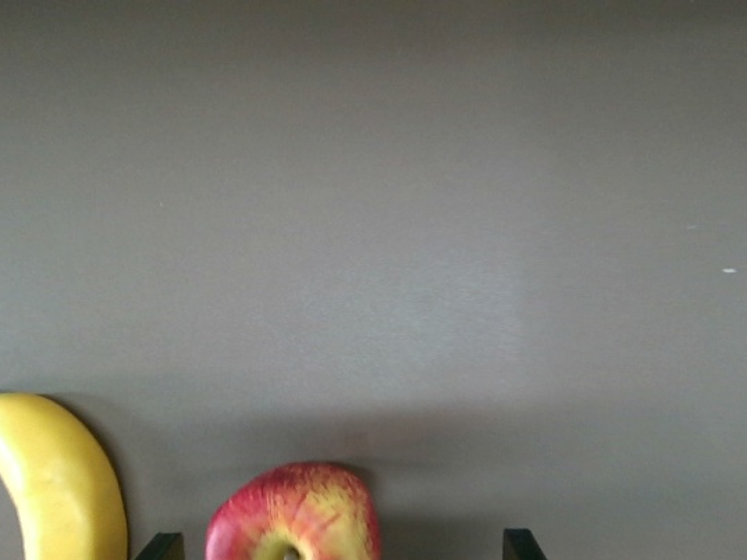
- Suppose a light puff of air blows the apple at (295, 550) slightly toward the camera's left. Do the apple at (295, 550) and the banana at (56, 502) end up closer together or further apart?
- Closer together.
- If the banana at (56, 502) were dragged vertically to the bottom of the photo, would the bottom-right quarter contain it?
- No.
